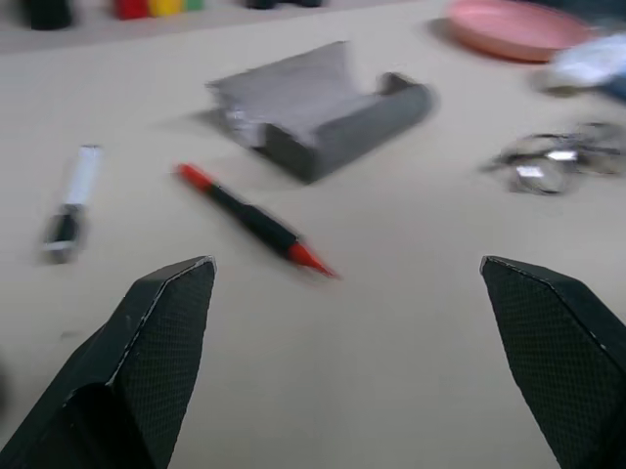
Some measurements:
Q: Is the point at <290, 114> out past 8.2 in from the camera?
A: yes
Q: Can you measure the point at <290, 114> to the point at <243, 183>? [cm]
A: about 10 cm
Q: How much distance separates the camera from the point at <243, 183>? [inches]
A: about 10 in
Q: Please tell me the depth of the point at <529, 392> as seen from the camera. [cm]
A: about 8 cm
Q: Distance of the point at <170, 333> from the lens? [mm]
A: about 72 mm
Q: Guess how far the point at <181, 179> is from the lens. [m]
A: about 0.26 m
